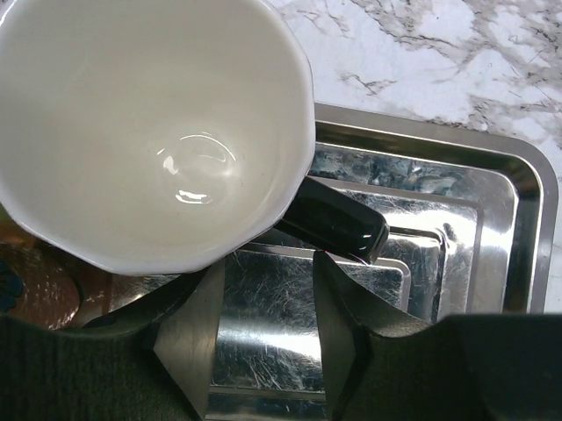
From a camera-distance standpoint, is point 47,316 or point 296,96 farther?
point 47,316

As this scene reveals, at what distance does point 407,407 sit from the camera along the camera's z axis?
47 mm

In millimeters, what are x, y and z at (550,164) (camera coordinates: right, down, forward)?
(166, -31, 213)

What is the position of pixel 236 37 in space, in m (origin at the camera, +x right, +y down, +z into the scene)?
(-0.013, -0.048, 0.092)

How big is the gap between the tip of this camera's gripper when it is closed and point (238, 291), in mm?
61

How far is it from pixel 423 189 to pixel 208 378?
0.165m

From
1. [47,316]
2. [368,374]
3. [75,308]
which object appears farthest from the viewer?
[75,308]

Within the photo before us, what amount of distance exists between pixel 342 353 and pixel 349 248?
0.179ft

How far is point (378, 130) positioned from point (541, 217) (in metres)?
0.119

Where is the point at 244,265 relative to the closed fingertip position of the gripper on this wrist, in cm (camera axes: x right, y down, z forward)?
(-1.6, 1.1, 5.2)

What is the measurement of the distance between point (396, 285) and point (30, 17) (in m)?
0.206

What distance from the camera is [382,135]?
0.201m

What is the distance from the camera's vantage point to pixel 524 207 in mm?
218

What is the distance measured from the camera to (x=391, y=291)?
21.2 cm

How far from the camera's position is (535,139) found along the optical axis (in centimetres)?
22.4

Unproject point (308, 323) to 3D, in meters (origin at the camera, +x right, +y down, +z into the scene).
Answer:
(0.015, 0.065, 0.206)

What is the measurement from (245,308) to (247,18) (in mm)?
155

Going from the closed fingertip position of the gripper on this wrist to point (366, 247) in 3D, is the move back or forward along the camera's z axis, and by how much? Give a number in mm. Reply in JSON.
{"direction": "back", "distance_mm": 24}

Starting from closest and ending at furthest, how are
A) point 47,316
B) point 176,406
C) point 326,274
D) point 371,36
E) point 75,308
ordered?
point 176,406 → point 326,274 → point 47,316 → point 75,308 → point 371,36

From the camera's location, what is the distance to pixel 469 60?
0.715 ft

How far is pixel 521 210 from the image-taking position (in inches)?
8.62

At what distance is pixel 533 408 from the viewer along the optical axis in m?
0.030

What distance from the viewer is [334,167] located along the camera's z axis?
0.207m

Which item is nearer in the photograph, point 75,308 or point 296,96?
point 296,96

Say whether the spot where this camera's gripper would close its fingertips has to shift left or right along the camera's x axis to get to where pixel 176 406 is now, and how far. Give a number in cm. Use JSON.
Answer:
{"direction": "left", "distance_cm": 1.9}

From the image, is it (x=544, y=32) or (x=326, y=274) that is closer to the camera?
(x=326, y=274)

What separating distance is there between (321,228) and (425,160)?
120 millimetres
